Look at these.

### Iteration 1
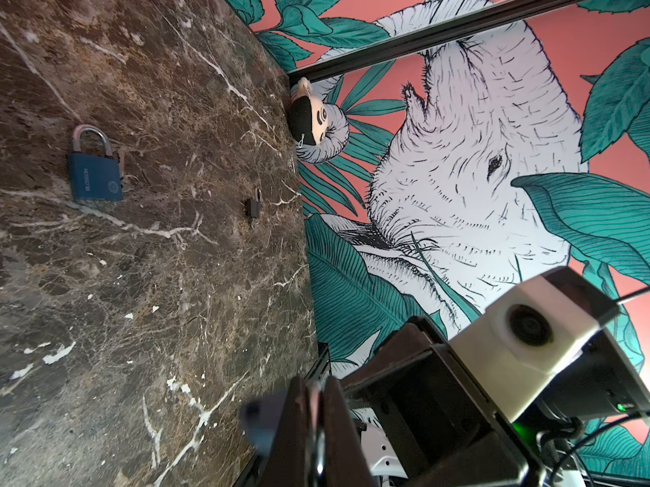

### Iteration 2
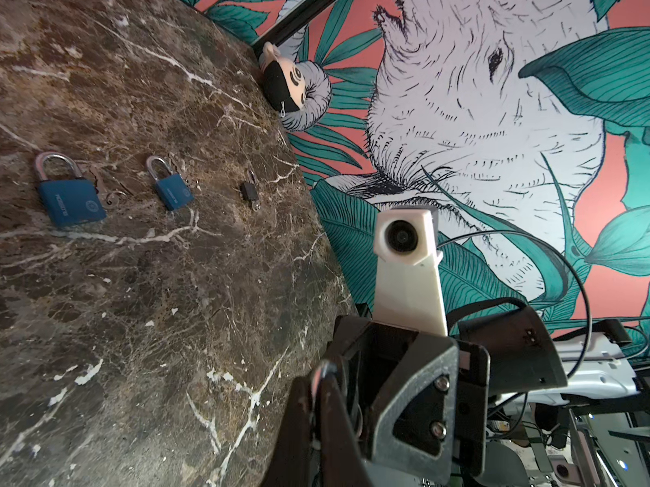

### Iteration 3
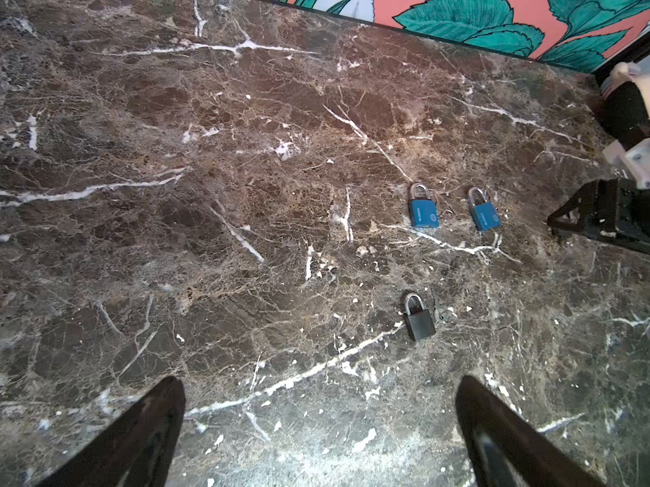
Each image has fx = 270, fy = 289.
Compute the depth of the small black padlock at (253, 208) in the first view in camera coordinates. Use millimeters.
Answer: Approximately 473 millimetres.
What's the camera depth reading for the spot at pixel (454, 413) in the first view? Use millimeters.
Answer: Estimated at 166 millimetres.
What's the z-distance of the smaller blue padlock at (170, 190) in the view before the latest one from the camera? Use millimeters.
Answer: 320 millimetres from the camera.
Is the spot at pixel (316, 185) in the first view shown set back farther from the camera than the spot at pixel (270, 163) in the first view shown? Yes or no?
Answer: yes
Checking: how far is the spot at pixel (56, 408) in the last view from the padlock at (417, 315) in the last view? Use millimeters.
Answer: Roughly 360 millimetres in a straight line.
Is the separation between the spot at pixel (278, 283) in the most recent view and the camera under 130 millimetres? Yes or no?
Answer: no
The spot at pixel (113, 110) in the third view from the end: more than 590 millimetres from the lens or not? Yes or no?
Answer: no
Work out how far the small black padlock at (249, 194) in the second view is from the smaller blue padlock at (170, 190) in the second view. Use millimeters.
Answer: It's about 153 millimetres.
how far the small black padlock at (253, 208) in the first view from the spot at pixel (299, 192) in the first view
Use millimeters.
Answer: Looks like 263 millimetres.
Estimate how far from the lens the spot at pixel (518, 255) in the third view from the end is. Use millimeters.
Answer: The camera is 657 millimetres from the spot at pixel (518, 255) in the third view from the end.
